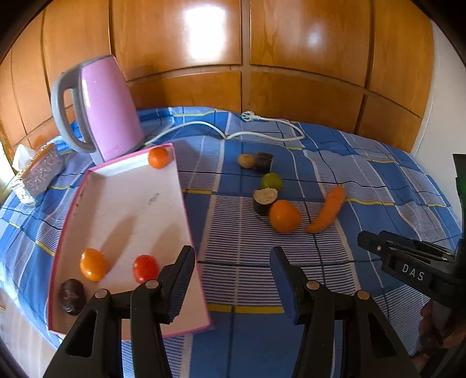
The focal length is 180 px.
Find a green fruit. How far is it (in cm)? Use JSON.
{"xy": [271, 180], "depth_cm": 23.7}
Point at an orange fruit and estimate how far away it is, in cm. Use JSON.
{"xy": [284, 214], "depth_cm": 19.0}
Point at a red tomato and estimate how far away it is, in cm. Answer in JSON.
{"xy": [146, 269], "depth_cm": 14.4}
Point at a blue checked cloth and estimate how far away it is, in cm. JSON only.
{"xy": [253, 340], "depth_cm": 12.0}
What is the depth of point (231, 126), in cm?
40.3
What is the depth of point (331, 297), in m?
0.061
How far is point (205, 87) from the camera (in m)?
0.412
